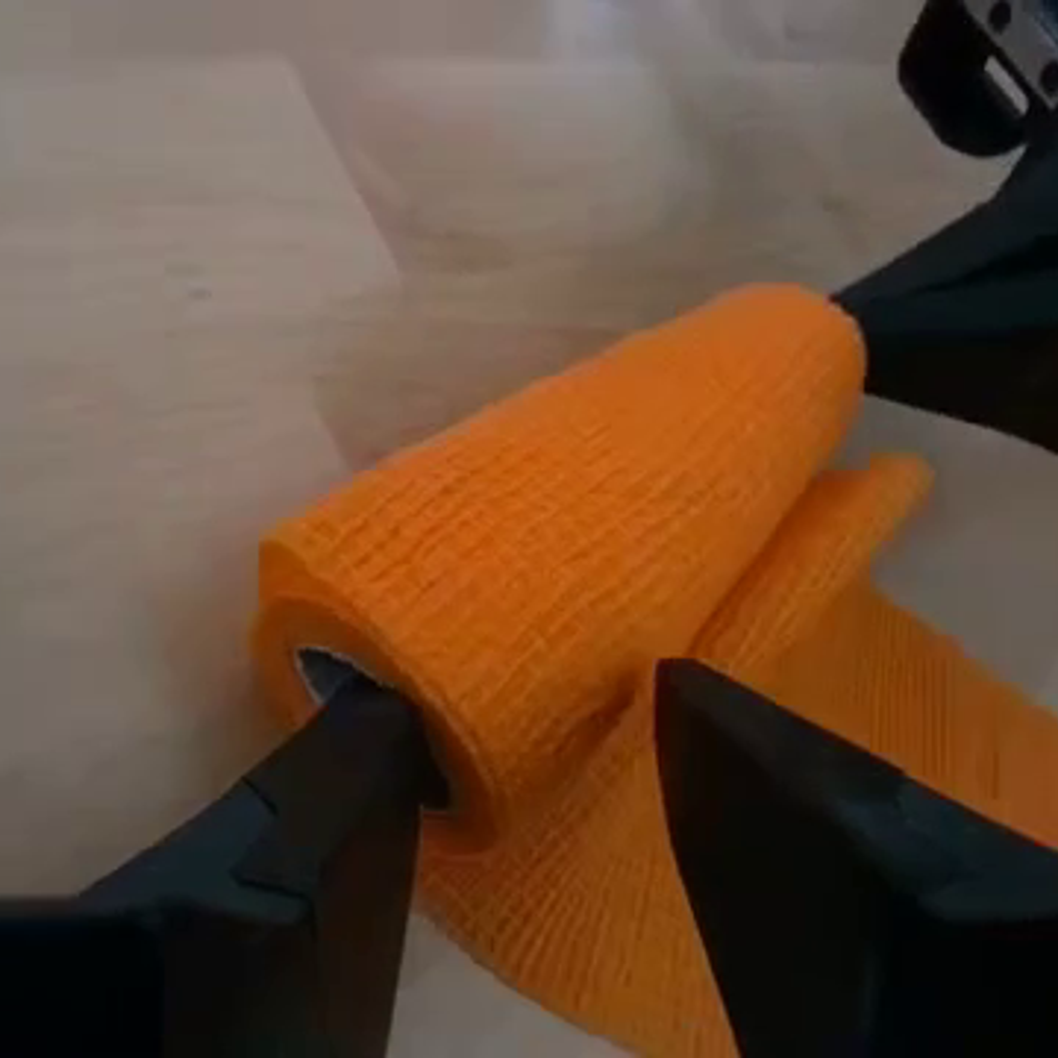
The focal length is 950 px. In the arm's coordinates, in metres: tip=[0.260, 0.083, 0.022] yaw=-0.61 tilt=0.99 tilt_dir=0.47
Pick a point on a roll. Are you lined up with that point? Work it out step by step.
Roll: at (551, 574)
Where the gripper would land, going straight down: (540, 703)
Offset right in the image ≈ -0.004 m
Offset up in the image ≈ 0.012 m
Image right, in the arm's axes = (cos(yaw), sin(yaw)) = (cos(-0.61), sin(-0.61)) = (0.820, -0.573)
Image up, in the arm's axes = (-sin(yaw), cos(yaw)) = (0.573, 0.820)
Move = offset right × image right + offset up × image up = -0.004 × (0.820, -0.573) + 0.012 × (0.573, 0.820) = (0.004, 0.012) m
New position = tip + move = (0.260, 0.083) + (0.004, 0.012) = (0.264, 0.095) m
Distance to move = √(0.004² + 0.012²) = 0.013 m
Lined up (within 0.02 m)? 0.013 < 0.02, so yes
